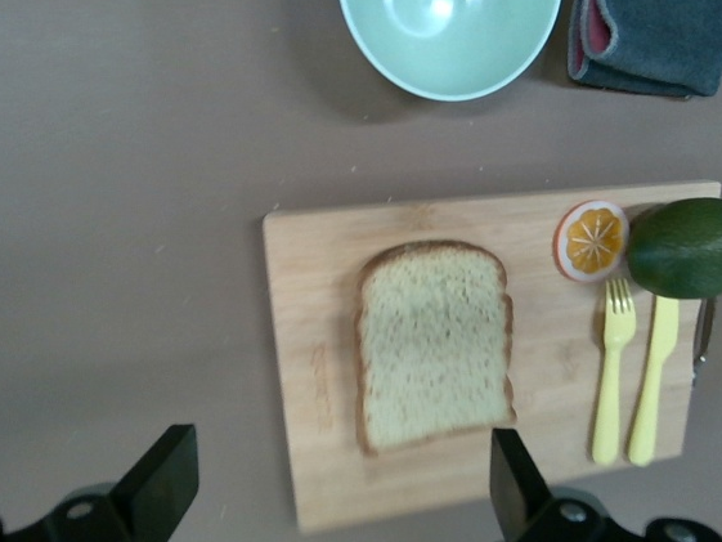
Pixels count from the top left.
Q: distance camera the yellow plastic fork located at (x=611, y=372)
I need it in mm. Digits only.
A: 375
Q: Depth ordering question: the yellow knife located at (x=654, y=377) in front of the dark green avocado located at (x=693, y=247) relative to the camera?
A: no
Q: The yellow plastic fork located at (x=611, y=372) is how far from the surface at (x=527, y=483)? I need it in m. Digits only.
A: 0.302
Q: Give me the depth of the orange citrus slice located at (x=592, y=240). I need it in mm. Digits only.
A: 340
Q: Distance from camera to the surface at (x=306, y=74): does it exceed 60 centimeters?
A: no
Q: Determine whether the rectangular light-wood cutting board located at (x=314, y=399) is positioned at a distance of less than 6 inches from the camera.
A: no
